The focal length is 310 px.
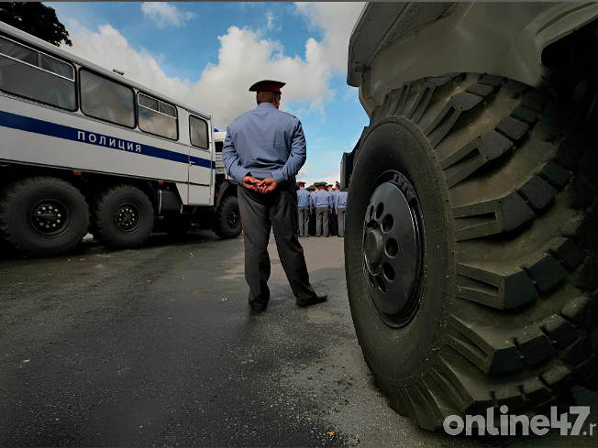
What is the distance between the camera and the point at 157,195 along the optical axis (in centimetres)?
586

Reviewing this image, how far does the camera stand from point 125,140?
523 centimetres

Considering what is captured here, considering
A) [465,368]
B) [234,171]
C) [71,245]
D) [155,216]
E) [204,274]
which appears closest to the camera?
[465,368]

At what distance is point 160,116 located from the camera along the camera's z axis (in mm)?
5983

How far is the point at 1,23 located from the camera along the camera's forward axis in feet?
12.6

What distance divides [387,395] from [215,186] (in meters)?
7.44

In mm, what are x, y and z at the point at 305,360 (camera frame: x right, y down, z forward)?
(30, 645, 1483)

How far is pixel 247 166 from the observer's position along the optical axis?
2357mm

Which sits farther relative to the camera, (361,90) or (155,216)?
(155,216)

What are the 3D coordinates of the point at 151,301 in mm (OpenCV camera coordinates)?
(-1180, 622, 2461)

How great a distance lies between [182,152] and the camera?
6.39m

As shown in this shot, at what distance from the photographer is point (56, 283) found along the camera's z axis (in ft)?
9.72

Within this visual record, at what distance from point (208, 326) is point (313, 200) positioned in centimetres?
969

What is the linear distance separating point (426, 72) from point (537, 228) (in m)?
0.68

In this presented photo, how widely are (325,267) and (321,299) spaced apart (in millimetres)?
1710

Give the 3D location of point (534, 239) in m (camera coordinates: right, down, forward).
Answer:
(0.56, 0.04, 0.77)

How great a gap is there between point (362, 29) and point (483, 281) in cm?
100

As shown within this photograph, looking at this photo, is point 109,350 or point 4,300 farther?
point 4,300

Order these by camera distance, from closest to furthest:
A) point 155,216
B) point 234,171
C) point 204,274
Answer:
point 234,171 → point 204,274 → point 155,216

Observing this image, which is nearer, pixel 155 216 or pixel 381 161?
pixel 381 161

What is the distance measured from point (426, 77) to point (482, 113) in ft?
0.96

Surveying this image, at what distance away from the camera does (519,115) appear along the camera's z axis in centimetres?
83

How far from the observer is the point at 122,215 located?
17.4 feet
